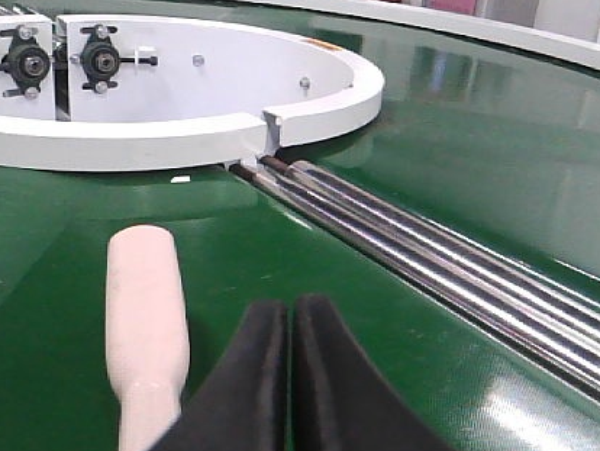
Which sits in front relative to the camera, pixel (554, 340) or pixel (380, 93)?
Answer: pixel (554, 340)
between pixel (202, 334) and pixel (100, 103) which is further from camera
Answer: pixel (100, 103)
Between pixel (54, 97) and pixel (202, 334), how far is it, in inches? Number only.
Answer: 30.5
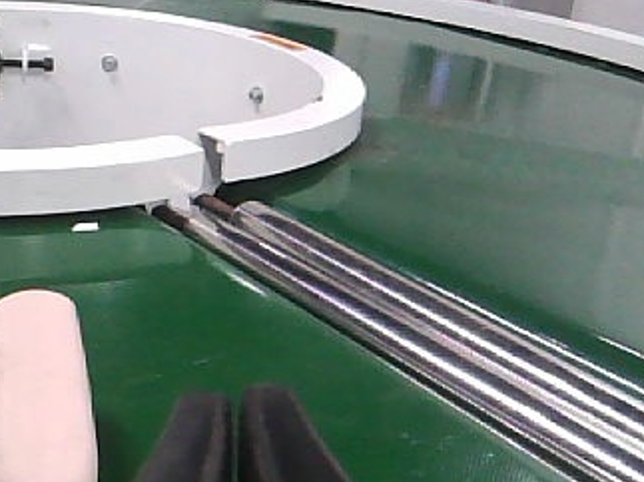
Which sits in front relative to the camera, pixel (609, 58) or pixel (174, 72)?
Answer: pixel (174, 72)
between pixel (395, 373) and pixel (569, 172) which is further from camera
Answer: pixel (569, 172)
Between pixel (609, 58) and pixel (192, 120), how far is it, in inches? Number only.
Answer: 25.1
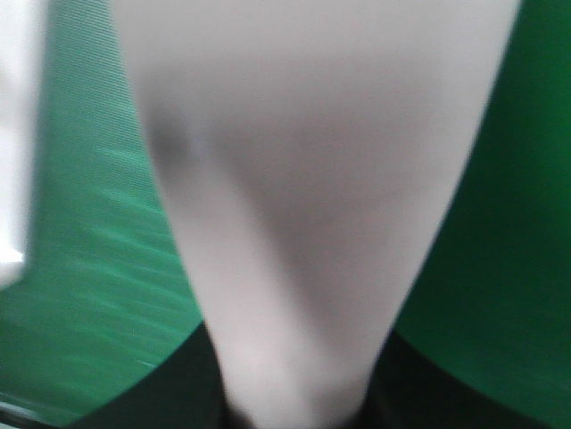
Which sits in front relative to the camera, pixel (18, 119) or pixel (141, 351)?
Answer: pixel (18, 119)
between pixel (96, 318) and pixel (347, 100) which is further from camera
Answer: pixel (96, 318)
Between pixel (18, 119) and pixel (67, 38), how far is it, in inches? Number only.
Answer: 1.7
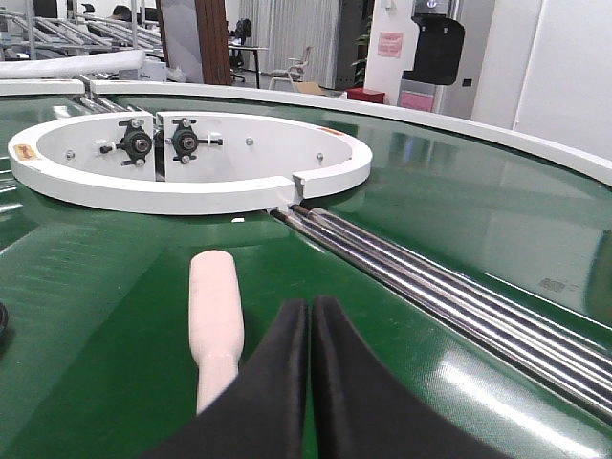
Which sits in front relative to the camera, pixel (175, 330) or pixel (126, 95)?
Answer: pixel (175, 330)
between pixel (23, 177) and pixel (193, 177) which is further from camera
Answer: pixel (193, 177)
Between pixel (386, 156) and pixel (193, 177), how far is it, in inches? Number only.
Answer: 18.8
